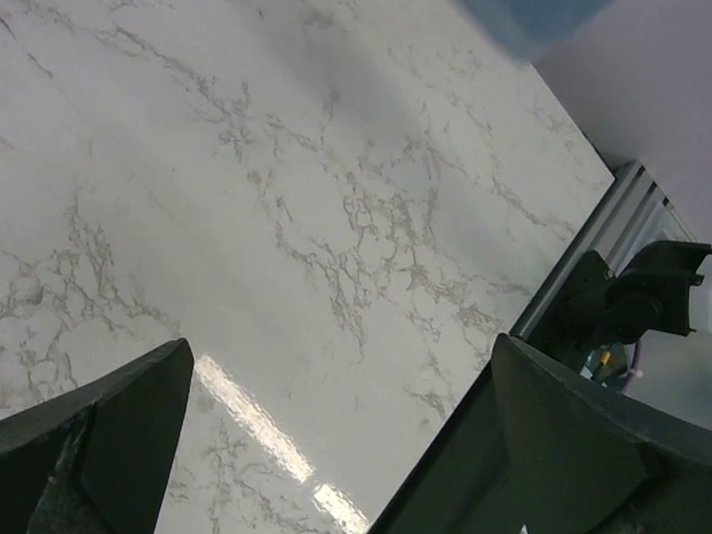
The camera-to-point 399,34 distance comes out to 593 millimetres.
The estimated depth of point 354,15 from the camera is 568 millimetres.
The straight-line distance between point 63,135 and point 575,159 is 587 millimetres.
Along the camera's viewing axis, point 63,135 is 389 millimetres out.
